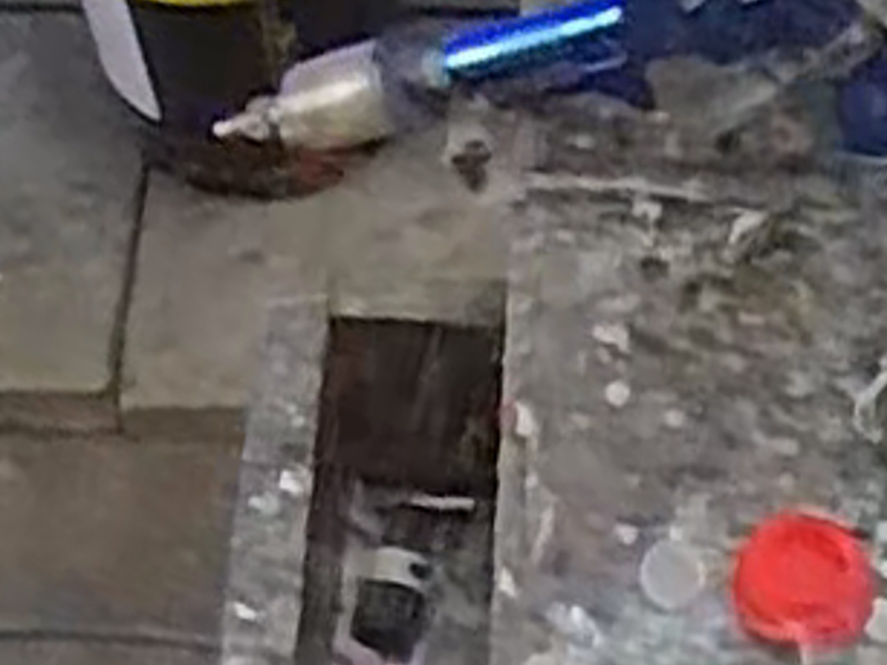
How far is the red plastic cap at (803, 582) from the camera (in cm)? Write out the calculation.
Opposite edges: (730, 582), (876, 582)
Actual size ≈ 4.5 cm
Size in the image = 876 − 730 = 146 px
Focal length ≈ 1910 px
Depth = focal length × actual size ÷ size in the image = 1910 × 4.5 ÷ 146 = 58.9 cm
